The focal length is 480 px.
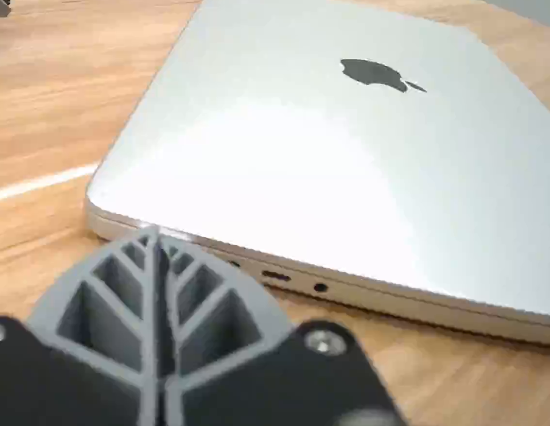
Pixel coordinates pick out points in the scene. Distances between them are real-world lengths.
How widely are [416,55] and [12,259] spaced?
27.3 centimetres

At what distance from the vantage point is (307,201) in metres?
0.162

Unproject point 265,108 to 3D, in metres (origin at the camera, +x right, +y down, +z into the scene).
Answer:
(-0.002, -0.044, 0.205)

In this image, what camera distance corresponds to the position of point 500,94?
0.948 feet

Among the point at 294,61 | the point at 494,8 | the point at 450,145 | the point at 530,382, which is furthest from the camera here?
the point at 494,8

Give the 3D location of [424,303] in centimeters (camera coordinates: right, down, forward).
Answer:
(4.3, 2.6, 14.8)

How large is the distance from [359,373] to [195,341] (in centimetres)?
2.7

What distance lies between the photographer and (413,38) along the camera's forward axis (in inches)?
13.46

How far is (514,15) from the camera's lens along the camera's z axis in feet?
1.996

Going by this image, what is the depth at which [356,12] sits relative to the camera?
0.361 metres

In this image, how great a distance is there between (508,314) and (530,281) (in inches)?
0.68

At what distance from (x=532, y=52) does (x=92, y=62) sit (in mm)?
429

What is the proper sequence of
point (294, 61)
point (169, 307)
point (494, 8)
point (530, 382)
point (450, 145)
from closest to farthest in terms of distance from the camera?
point (169, 307) → point (530, 382) → point (450, 145) → point (294, 61) → point (494, 8)

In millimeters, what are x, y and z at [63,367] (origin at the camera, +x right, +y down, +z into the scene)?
(-30, 24, 68)

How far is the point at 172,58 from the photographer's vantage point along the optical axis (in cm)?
22.2

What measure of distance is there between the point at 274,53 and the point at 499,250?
0.151 meters

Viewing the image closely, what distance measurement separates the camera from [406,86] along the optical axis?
0.263 meters

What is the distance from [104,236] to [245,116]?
0.083m

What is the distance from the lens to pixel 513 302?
5.93 inches

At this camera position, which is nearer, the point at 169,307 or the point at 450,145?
the point at 169,307

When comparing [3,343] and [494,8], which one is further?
[494,8]

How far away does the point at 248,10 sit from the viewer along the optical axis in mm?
311
